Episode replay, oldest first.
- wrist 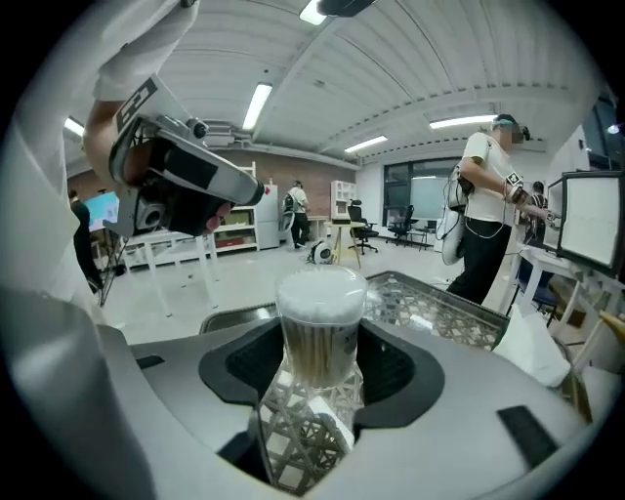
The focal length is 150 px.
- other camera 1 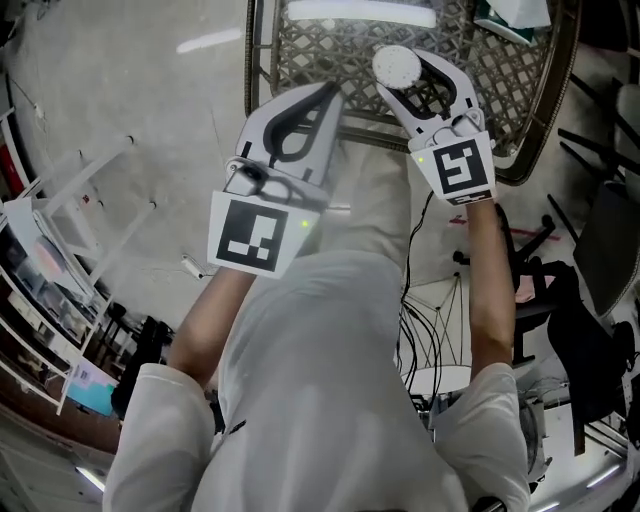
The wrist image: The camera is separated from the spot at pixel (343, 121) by 8.4 ft.
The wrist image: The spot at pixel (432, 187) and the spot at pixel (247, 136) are 16.1 ft apart.
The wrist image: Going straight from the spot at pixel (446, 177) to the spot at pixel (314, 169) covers 12.5 ft.
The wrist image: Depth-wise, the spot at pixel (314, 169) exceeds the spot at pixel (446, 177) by 4.3 ft.
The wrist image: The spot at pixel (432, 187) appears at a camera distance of 11.0 ft.
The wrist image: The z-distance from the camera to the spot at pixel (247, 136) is 8.8 ft.
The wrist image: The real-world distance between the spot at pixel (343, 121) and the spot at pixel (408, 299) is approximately 11.8 ft.
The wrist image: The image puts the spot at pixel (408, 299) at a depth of 1.2 ft.
